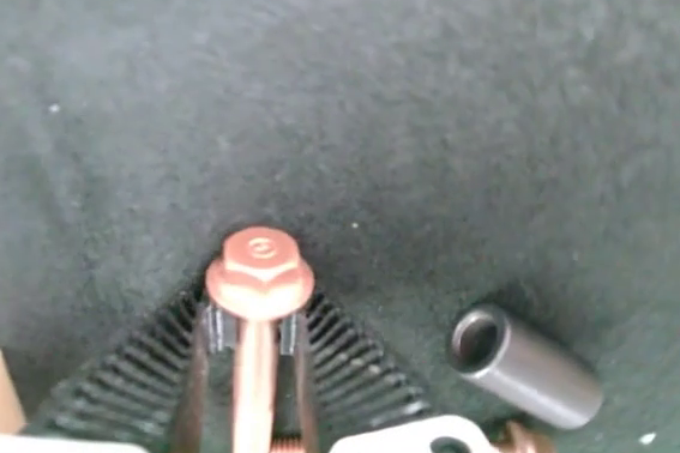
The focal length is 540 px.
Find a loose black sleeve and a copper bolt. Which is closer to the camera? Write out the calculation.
Loose black sleeve: pixel (522, 367), depth ≈ 13.8 cm
Copper bolt: pixel (257, 275), depth ≈ 11.4 cm
Compare the depths: 11.4 < 13.8
Closer to the camera: copper bolt
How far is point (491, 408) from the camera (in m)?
0.166
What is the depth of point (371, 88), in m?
0.122
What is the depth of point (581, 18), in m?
0.116
